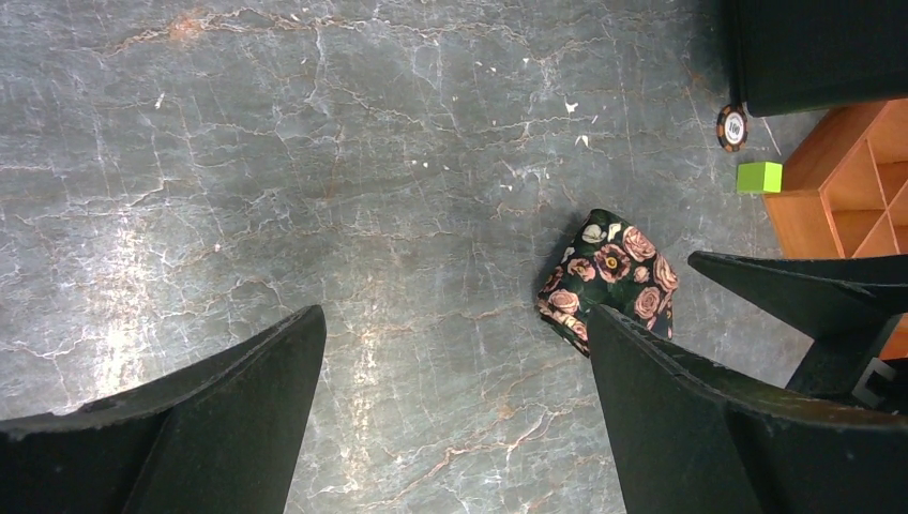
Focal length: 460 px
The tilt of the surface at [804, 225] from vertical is 1°.
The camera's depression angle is 64°.
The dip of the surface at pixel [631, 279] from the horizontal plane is 7°.
